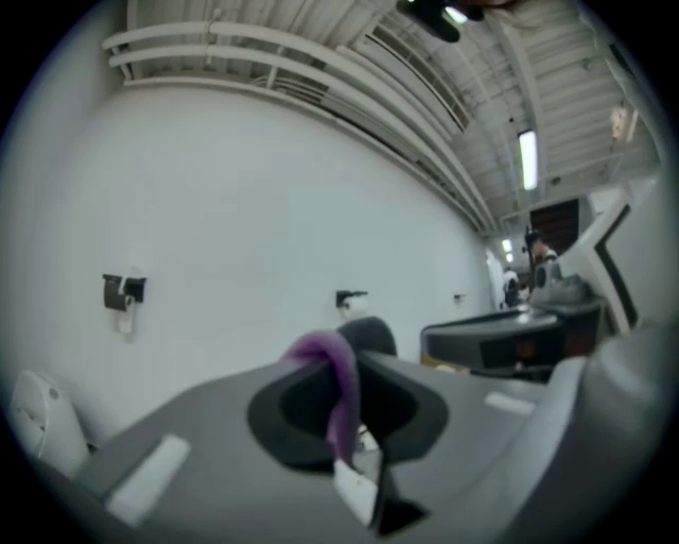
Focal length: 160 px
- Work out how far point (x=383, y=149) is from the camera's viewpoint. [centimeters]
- I'd say 126.9 centimeters.
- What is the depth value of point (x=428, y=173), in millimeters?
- Maybe 1708 millimeters.
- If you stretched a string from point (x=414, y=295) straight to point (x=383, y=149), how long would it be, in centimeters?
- I'd say 139.0 centimeters.
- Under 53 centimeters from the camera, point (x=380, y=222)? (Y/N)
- N
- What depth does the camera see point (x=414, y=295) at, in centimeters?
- Somewhere near 128.5 centimeters.
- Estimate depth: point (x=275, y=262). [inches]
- I'd say 29.3 inches.
